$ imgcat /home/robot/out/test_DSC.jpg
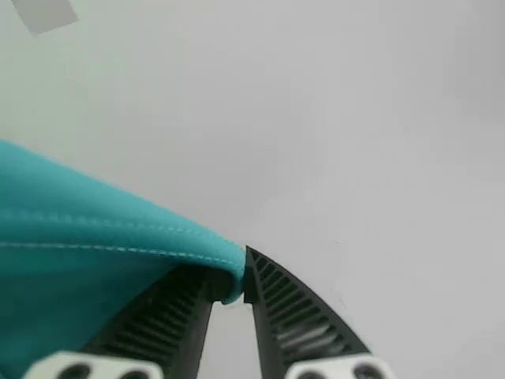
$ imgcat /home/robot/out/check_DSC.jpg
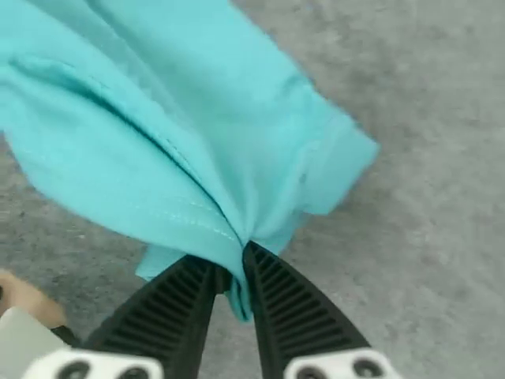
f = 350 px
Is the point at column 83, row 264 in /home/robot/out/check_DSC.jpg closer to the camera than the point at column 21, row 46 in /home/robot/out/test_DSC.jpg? Yep.
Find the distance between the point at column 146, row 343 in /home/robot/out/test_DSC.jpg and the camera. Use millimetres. About 83 millimeters.
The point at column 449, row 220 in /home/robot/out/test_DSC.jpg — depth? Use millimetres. About 454 millimeters.
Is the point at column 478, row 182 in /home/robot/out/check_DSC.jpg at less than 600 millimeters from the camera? Yep.
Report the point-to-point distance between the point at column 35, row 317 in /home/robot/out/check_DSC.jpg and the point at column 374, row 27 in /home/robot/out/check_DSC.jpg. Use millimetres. About 283 millimeters.
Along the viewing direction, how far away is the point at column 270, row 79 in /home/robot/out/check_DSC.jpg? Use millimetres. About 210 millimeters.
